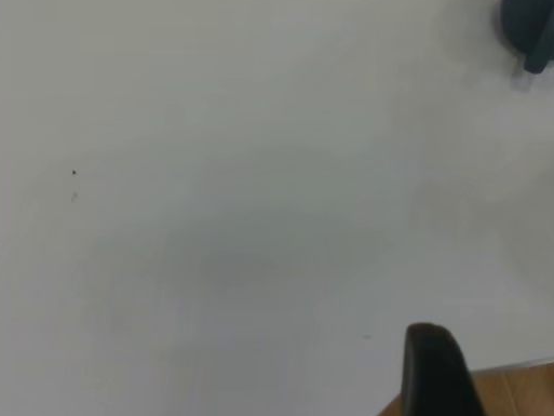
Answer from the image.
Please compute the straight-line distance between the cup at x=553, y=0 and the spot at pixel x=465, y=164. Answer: 14.5 centimeters
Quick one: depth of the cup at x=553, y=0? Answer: 52.9 centimeters
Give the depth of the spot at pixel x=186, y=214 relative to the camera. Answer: 52.8 centimeters
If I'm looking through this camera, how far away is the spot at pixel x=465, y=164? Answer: 54.7 centimeters
